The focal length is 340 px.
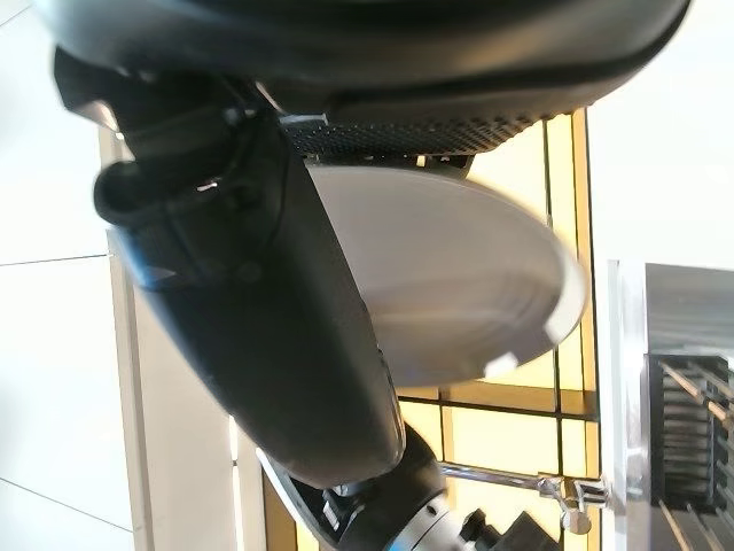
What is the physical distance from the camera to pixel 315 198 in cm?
6.4

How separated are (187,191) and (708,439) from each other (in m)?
0.664

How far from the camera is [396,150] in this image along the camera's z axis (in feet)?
0.271

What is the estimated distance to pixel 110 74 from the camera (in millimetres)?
46

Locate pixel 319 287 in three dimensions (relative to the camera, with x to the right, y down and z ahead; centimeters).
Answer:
(-0.9, 0.0, 6.5)

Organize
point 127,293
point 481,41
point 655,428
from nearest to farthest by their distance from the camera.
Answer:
point 481,41 < point 655,428 < point 127,293

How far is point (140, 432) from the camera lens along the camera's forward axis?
0.728m

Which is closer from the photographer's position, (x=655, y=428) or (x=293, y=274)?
(x=293, y=274)

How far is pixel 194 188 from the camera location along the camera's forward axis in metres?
0.052

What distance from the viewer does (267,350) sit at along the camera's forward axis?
0.215 ft

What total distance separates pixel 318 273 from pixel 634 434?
644 millimetres

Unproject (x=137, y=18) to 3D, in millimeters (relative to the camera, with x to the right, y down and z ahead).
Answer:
(-26, -31, 40)

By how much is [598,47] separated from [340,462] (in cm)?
9.3

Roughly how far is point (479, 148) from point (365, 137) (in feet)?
0.086

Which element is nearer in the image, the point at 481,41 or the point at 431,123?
the point at 481,41

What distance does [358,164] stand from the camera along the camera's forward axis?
11.2 centimetres

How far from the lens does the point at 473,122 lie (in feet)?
0.202

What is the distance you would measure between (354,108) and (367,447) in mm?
74

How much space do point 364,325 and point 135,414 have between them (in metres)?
0.839

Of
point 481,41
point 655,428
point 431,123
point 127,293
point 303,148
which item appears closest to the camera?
point 481,41

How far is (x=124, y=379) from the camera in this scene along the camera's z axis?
70.2cm

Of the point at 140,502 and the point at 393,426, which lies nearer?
the point at 393,426

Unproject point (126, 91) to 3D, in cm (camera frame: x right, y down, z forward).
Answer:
(-3.3, -2.7, 4.8)
